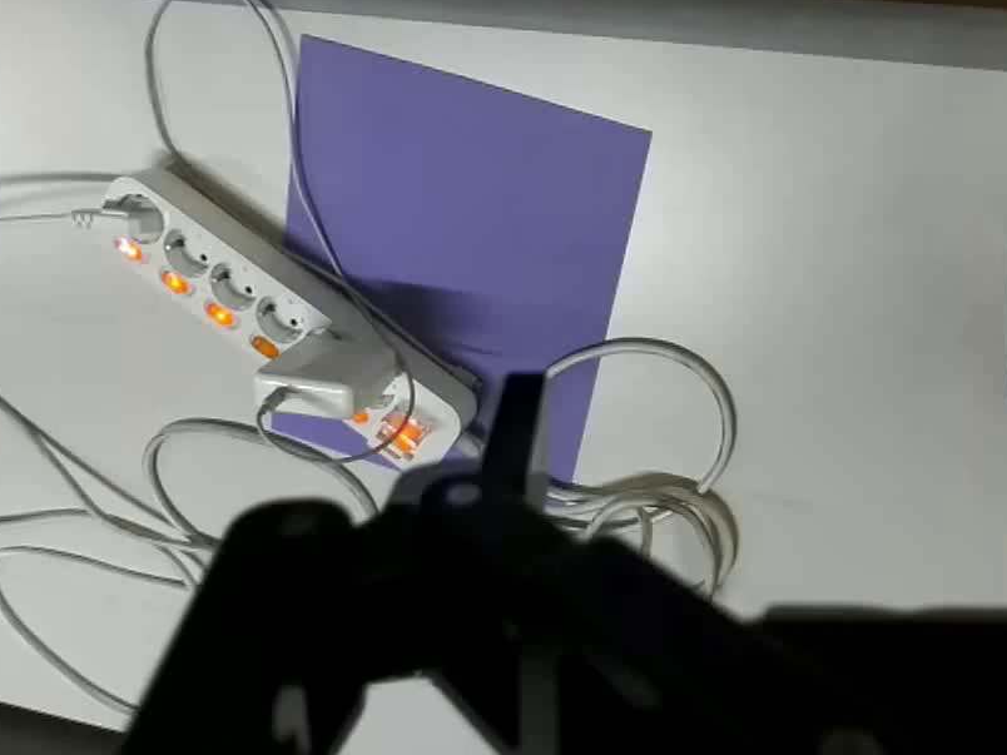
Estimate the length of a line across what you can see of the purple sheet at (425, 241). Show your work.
Real span ≈ 22.9 cm
Endpoints: (321, 213), (614, 292)
Apparent span = √((614 − 321)² + (292 − 213)²) = 303 px
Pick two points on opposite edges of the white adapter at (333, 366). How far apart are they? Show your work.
Real span ≈ 28.6 cm
Endpoints: (122, 225), (452, 445)
Apparent span = √((452 − 122)² + (445 − 225)²) = 397 px
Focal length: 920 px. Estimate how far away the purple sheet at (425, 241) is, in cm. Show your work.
Depth = focal length × real span / apparent span = 920 × 22.9 / 303 = 69.5 cm
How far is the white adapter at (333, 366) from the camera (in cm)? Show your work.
Depth = focal length × real span / apparent span = 920 × 28.6 / 397 = 66.3 cm
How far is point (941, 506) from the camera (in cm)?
66.4
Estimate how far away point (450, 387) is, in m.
0.694
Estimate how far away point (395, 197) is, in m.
0.672
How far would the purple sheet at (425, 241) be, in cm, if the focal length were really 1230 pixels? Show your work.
Depth = focal length × real span / apparent span = 1230 × 22.9 / 303 = 93.0 cm
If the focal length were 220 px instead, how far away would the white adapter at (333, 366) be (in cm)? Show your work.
Depth = focal length × real span / apparent span = 220 × 28.6 / 397 = 15.8 cm
